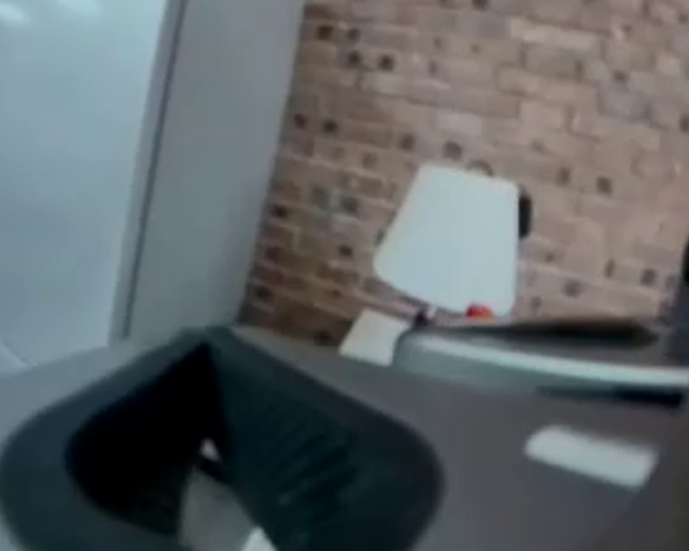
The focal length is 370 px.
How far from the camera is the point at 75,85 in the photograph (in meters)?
0.314

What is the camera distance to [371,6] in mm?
765

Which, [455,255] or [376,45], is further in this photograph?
[376,45]

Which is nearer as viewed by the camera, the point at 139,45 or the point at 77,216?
the point at 139,45

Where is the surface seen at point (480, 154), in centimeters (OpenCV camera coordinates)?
(31.3, -24.9, 84.3)

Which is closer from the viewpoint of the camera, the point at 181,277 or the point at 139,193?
the point at 139,193

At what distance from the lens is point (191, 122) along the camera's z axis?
0.428 m

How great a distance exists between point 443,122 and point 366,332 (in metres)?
0.483

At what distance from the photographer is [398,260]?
55.7cm

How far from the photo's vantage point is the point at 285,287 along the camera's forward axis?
3.283ft

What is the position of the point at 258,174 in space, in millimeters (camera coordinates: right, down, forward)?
(-175, -209, 759)

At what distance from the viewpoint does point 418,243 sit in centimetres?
54.4

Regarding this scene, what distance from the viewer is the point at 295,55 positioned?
819mm

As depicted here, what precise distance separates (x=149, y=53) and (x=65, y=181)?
0.648ft

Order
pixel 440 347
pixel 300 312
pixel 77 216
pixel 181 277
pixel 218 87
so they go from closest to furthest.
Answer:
pixel 440 347 < pixel 77 216 < pixel 218 87 < pixel 181 277 < pixel 300 312

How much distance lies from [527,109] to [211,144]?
699 millimetres

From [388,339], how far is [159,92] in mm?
658

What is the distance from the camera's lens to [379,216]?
0.912 metres

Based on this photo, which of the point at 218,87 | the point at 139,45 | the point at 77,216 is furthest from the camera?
the point at 218,87

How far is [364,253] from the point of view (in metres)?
0.943

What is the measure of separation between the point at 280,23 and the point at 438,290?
55.5 centimetres

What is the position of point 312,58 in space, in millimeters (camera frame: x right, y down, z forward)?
(-49, -520, 819)

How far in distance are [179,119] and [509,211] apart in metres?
0.461
